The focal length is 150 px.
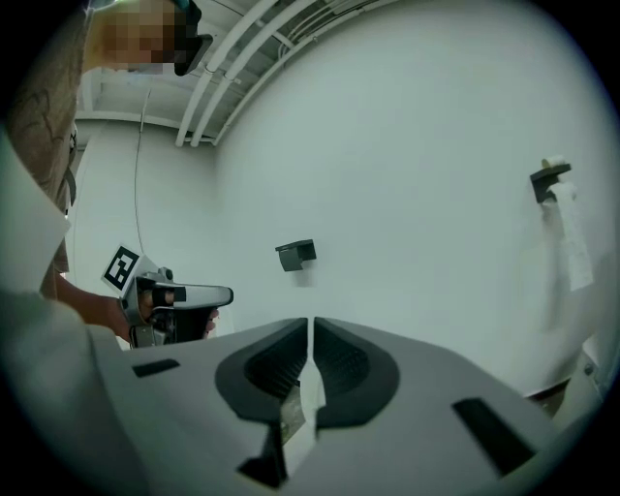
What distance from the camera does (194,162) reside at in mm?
1231

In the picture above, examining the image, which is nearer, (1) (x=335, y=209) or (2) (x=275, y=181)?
(1) (x=335, y=209)

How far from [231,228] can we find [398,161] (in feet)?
4.245

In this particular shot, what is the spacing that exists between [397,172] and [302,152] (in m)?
0.486

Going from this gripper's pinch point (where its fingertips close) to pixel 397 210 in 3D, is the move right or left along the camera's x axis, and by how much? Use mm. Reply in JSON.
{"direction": "right", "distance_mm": 326}

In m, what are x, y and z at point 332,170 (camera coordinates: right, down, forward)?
(0.105, -0.347, 0.606)

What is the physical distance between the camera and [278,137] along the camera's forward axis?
78.6cm

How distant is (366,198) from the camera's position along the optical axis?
53.5 cm

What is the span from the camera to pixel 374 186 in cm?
51.1

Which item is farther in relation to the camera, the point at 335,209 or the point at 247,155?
the point at 247,155

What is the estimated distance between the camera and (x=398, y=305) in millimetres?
490

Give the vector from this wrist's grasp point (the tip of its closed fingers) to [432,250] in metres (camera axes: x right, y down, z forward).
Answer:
(0.427, -0.042, 0.304)

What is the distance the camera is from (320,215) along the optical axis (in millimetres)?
669

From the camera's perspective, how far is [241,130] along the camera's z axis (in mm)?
1049

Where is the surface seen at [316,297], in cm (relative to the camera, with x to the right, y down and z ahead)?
(3.6, 26.1, 72.6)

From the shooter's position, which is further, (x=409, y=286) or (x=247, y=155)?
(x=247, y=155)

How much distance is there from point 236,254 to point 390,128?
131.4 centimetres

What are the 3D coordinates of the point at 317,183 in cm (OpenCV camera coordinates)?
(3.8, -30.3, 66.0)

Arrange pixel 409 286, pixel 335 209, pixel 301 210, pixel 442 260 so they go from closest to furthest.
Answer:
pixel 442 260
pixel 409 286
pixel 335 209
pixel 301 210

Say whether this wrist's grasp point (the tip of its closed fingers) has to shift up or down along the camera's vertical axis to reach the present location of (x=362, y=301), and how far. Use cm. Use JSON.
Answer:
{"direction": "down", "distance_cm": 17.9}

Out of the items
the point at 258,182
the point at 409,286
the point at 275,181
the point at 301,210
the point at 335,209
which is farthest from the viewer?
the point at 258,182

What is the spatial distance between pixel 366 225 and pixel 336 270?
23.9cm

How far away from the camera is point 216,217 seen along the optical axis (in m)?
1.388

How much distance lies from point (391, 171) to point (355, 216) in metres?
0.223

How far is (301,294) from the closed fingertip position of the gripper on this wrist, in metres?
0.707

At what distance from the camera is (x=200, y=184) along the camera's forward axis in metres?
1.276

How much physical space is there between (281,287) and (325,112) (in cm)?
100.8
